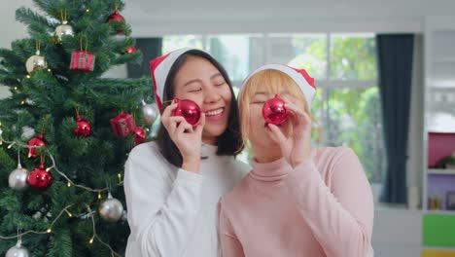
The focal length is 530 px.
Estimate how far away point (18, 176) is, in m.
1.751
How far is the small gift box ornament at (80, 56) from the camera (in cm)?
180.7
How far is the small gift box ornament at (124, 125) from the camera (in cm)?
183.1
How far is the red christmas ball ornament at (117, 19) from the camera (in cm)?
211.1
